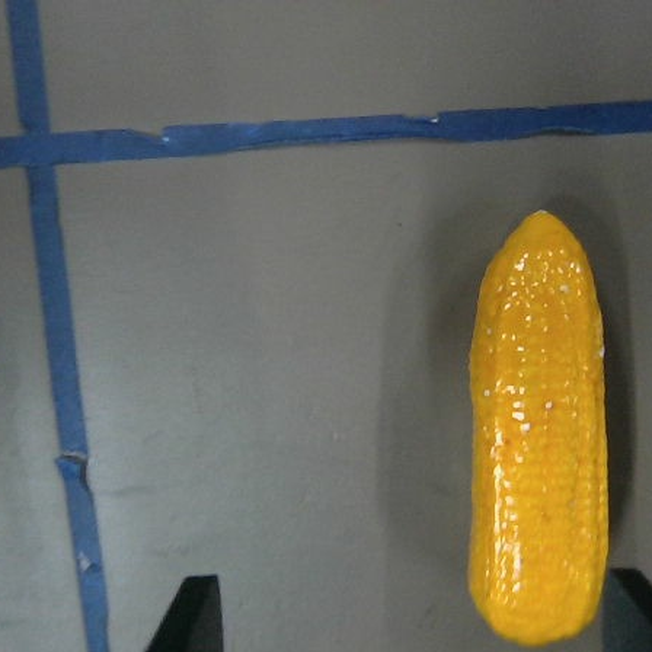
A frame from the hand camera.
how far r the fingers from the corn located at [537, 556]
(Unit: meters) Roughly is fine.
roughly 0.06 metres
